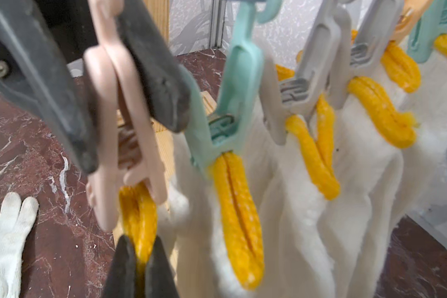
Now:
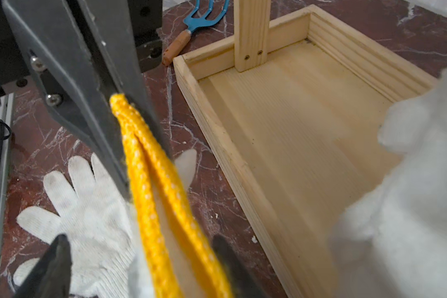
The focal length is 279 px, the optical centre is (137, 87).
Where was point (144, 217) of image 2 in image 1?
moved
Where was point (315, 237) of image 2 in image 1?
hidden
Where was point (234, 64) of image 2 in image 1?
hidden
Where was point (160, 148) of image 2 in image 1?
moved
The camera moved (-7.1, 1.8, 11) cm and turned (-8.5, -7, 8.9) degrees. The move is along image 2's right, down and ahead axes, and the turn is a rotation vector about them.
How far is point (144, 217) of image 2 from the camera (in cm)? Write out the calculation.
In image 1: it moved, so can't triangulate
Estimated depth ≈ 7.2 cm
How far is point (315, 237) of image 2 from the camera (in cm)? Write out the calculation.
In image 1: hidden, so can't triangulate
Estimated depth ≈ 27.0 cm
